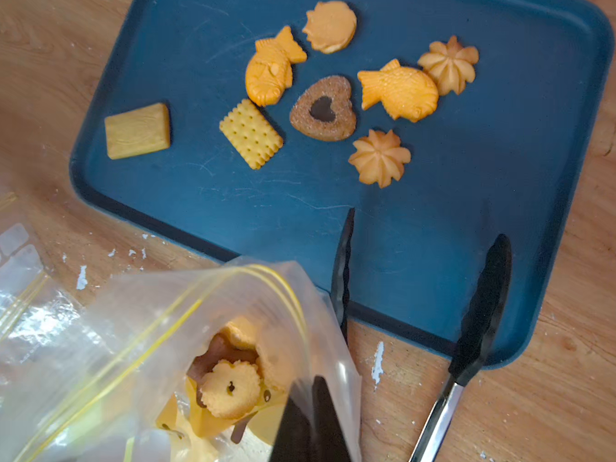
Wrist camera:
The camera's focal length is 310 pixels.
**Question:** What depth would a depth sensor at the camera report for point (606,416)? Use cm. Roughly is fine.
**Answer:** 22 centimeters

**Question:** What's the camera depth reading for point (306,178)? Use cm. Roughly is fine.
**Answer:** 25 centimeters

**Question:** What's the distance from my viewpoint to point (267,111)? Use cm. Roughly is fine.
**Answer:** 25 centimeters

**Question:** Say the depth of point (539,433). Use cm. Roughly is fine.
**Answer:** 22 centimeters

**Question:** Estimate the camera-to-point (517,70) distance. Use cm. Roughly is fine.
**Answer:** 24 centimeters

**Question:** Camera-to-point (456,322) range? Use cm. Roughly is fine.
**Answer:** 23 centimeters

